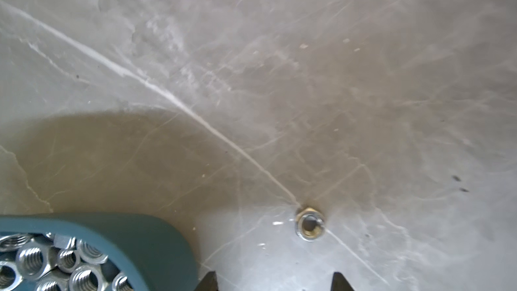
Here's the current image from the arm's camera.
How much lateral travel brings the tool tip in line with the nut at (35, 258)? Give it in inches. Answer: left by 6.4 in
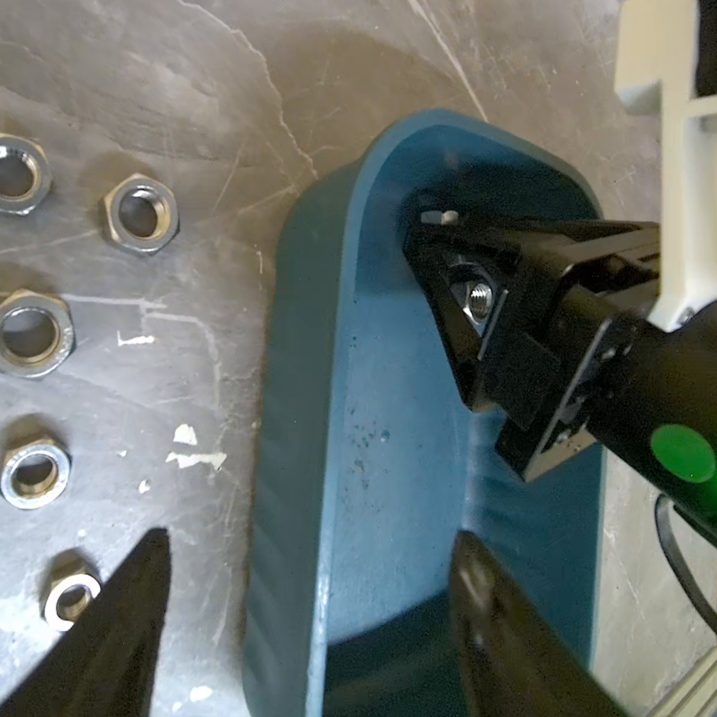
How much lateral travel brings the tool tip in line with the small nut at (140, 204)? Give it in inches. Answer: left by 2.2 in
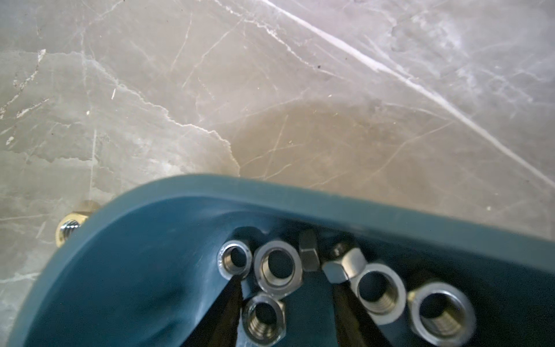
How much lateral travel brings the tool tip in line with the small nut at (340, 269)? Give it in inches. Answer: right by 1.0 in
